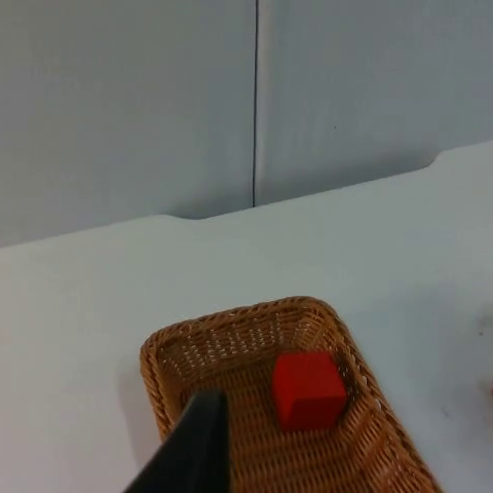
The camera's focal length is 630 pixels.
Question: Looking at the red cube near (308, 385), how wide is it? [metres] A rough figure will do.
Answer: Close to 0.06 metres.

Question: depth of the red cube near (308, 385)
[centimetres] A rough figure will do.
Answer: It's 53 centimetres away.

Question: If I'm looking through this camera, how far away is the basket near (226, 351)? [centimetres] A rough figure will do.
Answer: I'd say 60 centimetres.

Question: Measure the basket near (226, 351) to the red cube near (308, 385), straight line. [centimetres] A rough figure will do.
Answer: That's roughly 10 centimetres.

